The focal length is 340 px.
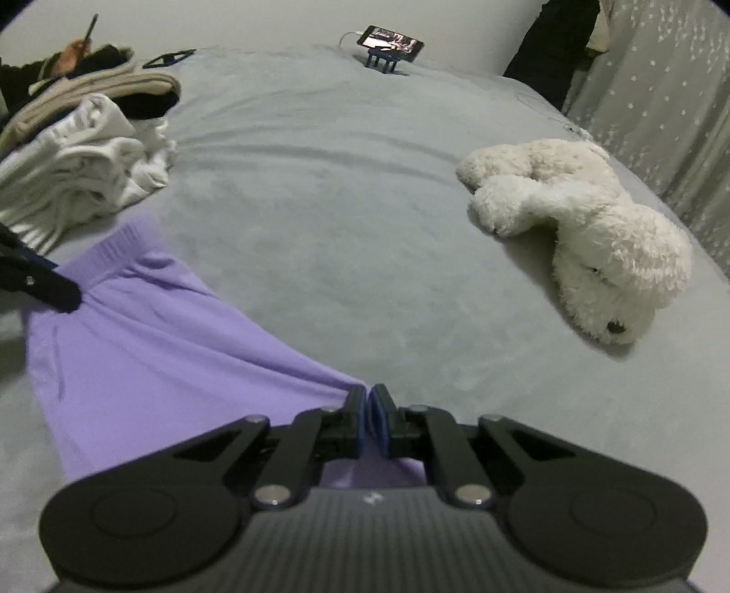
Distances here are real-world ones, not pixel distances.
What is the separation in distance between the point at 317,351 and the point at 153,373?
0.083 metres

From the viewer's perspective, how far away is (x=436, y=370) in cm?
18.0

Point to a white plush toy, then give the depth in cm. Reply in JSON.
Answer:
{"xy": [583, 227], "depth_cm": 22.8}

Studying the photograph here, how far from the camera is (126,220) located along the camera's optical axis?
0.190m

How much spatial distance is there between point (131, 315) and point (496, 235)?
27.7cm

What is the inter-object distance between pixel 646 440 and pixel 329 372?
0.240 meters

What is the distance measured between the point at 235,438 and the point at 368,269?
0.155m

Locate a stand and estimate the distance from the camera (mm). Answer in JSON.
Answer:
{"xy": [383, 56], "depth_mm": 676}

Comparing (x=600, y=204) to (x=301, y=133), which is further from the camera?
(x=301, y=133)

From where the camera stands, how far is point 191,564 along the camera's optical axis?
0.033 meters

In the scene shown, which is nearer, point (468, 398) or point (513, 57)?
point (468, 398)

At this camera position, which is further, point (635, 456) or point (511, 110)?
point (511, 110)

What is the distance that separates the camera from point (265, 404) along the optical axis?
13.0 cm

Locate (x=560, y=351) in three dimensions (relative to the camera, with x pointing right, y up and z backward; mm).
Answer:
(133, -27, -212)

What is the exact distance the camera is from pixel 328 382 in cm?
14.2

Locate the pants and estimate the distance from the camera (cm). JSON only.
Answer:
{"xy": [151, 346], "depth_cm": 13.8}

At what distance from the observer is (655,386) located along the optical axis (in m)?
0.218

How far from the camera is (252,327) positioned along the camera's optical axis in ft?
0.510

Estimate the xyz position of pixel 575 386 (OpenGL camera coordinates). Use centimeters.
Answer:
(13.7, -5.0, -19.6)

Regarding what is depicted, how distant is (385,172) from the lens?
0.969 feet
